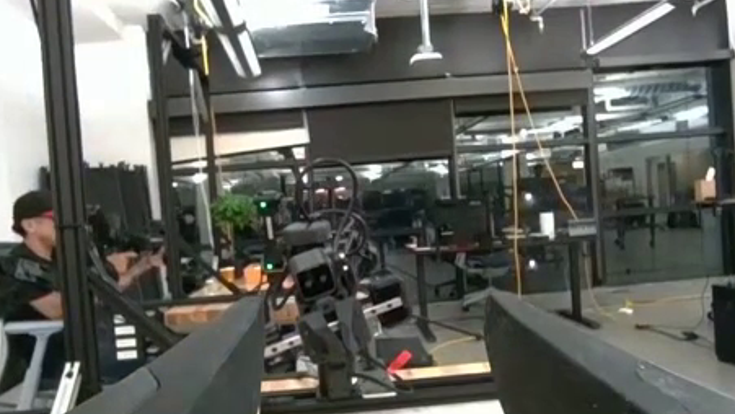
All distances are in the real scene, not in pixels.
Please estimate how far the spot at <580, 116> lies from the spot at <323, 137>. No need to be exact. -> 2.4 meters.
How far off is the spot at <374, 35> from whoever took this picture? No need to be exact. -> 4.4 meters.
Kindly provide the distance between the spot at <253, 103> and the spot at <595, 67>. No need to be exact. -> 3.1 meters.
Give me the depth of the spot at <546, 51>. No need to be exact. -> 5.0 meters.
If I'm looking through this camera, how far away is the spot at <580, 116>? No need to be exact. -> 5.0 meters.
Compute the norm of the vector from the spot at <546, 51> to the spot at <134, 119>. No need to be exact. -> 3.6 meters.
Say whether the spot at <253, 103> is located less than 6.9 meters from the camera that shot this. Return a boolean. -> True
